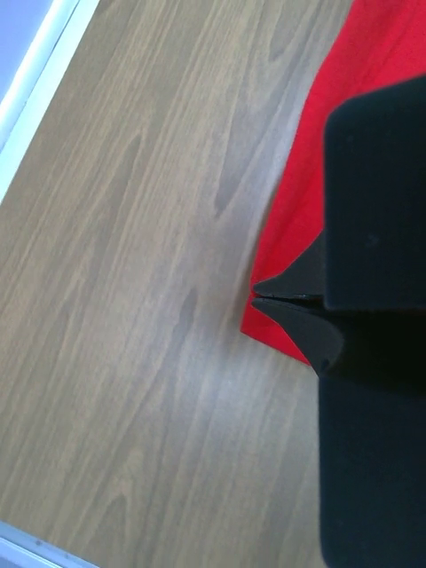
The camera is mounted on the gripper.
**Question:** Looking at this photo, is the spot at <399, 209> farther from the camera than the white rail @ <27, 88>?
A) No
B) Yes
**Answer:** A

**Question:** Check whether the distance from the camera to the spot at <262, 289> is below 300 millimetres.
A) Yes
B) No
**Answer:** A

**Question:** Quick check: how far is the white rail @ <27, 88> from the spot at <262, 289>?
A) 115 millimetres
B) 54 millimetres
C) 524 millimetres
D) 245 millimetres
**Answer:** D

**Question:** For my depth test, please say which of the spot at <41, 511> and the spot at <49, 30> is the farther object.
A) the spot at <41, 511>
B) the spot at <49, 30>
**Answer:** B

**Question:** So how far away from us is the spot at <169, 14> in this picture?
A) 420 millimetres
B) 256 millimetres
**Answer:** B

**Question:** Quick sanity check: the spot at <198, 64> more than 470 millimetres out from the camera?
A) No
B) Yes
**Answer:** A

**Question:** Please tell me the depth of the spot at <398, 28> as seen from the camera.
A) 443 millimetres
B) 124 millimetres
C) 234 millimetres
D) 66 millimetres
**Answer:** C

